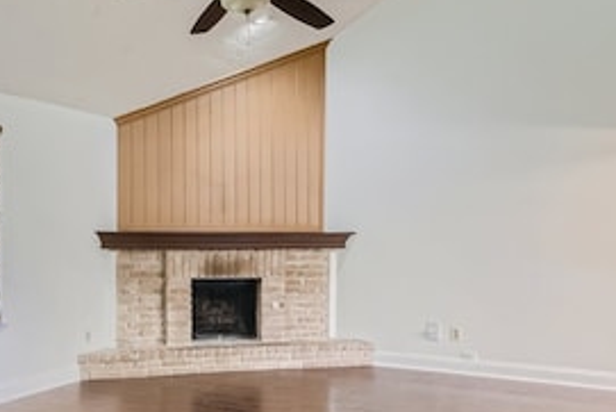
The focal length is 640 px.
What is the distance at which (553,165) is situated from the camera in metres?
5.60

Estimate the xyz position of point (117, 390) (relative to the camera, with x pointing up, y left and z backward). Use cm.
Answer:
(-147, 153, -482)

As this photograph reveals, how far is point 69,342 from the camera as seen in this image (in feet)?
16.5

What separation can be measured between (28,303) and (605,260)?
178 inches

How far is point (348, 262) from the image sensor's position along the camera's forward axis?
621 centimetres

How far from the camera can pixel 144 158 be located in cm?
580

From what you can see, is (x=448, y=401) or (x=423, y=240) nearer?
(x=448, y=401)

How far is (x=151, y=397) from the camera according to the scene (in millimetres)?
4681

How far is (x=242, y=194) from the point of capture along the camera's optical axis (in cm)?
616

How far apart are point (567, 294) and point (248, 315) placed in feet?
9.05

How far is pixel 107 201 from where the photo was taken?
5551mm

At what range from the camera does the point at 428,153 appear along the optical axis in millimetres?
5997

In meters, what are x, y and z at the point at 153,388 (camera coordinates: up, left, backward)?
(-1.48, 1.27, -4.96)

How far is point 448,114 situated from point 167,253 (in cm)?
278

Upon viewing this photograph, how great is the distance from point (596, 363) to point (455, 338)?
1053mm

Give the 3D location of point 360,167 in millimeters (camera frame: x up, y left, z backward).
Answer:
(352, -438, -6232)

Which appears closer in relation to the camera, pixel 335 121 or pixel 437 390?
pixel 437 390

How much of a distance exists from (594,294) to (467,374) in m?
1.18

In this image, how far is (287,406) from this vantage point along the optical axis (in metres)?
4.59

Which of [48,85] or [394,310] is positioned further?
[394,310]

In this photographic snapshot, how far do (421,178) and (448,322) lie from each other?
129cm
